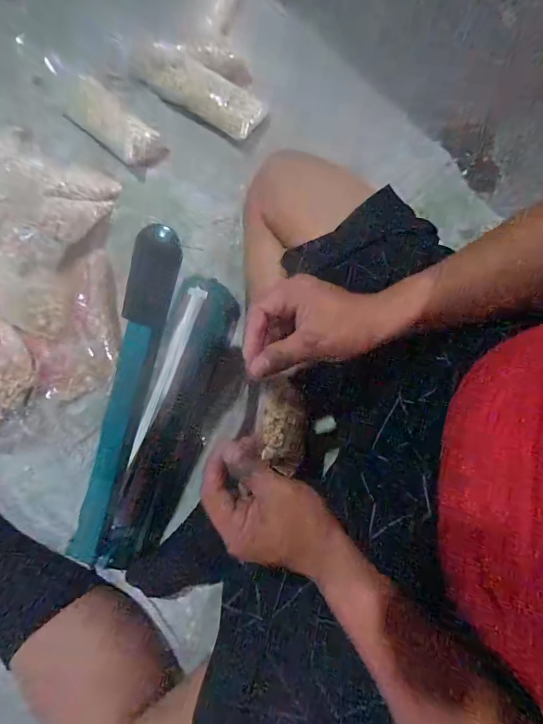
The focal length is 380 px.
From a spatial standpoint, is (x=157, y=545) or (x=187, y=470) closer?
(x=157, y=545)

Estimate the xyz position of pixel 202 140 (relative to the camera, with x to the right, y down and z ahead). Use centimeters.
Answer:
(-12.2, -39.1, 67.5)

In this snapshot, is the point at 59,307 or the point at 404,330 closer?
the point at 404,330

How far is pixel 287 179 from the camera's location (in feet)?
1.700

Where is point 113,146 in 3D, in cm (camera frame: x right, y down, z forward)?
(-27.0, -36.7, 64.8)

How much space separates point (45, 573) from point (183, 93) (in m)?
0.769

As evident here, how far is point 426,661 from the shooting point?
284 millimetres

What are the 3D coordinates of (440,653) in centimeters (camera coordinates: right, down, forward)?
(12.3, 21.3, 28.5)

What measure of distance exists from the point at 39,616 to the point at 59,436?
0.219 meters

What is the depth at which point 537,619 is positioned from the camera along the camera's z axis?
28.4 centimetres

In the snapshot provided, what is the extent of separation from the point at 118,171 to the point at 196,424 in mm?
458

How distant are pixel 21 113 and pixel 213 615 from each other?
36.01 inches

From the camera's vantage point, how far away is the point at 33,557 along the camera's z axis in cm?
50.3

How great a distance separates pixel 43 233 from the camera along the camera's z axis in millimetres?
539

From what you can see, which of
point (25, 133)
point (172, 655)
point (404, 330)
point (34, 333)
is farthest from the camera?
point (25, 133)

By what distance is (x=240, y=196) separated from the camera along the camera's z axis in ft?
2.095

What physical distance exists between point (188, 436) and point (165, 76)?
2.046 feet

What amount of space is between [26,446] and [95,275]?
0.266 metres

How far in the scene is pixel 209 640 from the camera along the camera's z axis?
49.7cm

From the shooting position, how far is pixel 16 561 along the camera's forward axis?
0.497m

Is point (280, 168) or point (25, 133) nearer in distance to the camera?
point (280, 168)

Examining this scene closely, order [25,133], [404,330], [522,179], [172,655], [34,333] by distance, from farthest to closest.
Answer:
[25,133] → [522,179] → [34,333] → [172,655] → [404,330]

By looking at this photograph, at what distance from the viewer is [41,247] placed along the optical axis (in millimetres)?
535
